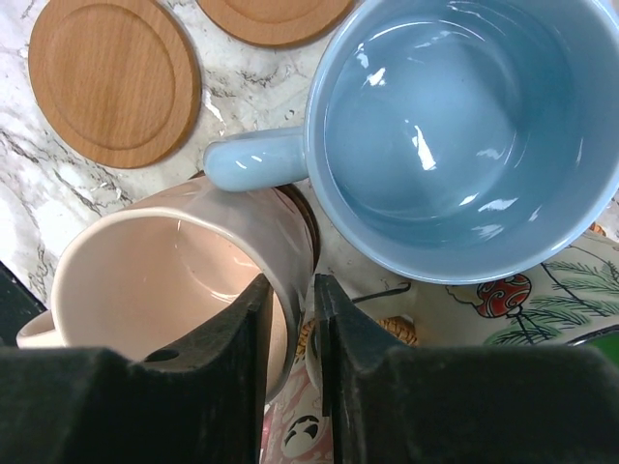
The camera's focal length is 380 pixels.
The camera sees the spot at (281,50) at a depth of 7.4 in.
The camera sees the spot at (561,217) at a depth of 4.6 in.
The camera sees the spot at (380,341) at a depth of 3.2 in.
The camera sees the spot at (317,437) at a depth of 6.1 in.
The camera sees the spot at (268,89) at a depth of 7.7 in.
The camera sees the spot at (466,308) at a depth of 5.4 in.
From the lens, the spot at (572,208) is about 4.5 in away.
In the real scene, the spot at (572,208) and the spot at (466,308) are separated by 1.9 in, point to point.
